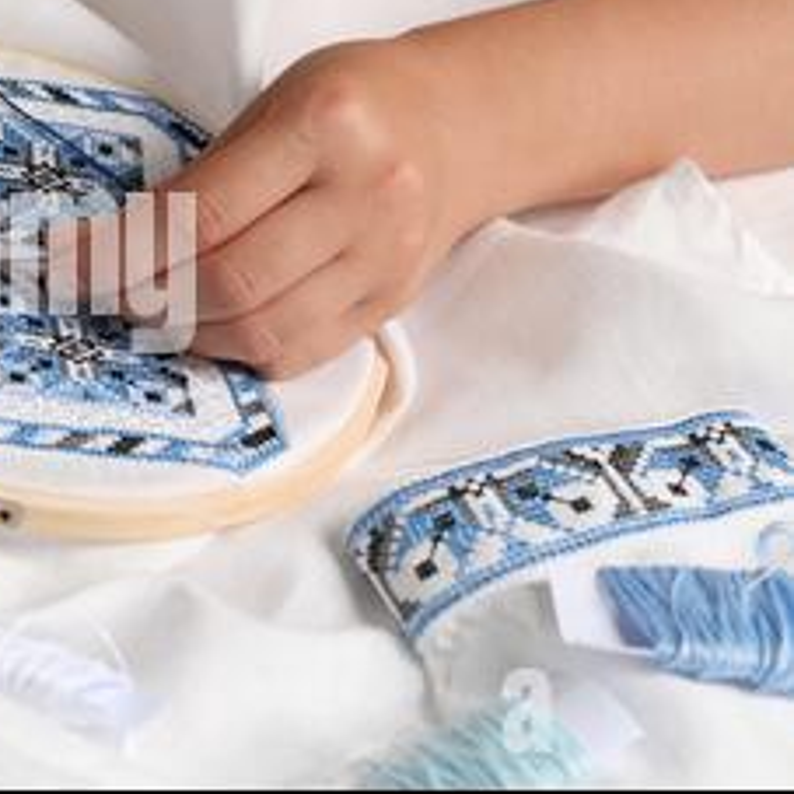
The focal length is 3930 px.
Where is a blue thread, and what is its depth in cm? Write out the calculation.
Location: (487, 757)
Opposite edges: (365, 771), (582, 746)
Size in the image = √((582 − 365)² + (771 − 746)²) = 218 px
Actual size ≈ 5.4 cm
Depth = focal length × actual size / size in the image = 3930 × 5.4 / 218 = 97.3 cm
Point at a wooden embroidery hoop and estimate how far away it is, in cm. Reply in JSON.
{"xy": [22, 501], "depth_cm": 100.8}
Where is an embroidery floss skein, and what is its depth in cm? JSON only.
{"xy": [29, 673], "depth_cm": 97.7}
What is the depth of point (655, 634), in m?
0.987
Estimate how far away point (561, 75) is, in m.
1.157
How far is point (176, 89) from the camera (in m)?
1.175
